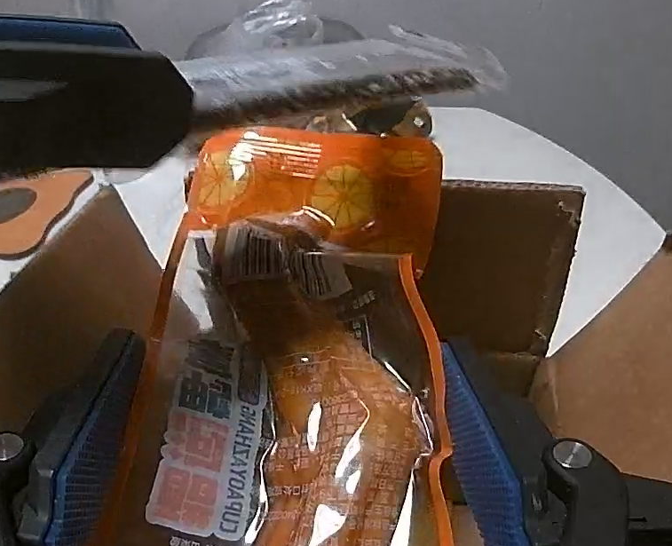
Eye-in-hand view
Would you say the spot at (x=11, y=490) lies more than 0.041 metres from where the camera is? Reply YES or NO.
YES
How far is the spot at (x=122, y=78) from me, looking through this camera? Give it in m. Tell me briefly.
From where the picture was taken, the spot at (x=122, y=78) is about 0.078 metres away.
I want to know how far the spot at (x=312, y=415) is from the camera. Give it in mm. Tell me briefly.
The spot at (x=312, y=415) appears at a camera distance of 112 millimetres.
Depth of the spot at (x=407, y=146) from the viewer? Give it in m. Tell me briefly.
The distance between the lens and the spot at (x=407, y=146) is 0.156 metres.
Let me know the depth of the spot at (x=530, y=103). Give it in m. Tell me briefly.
The spot at (x=530, y=103) has a depth from the camera of 1.175 metres.
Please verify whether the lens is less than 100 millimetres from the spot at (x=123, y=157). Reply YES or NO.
YES
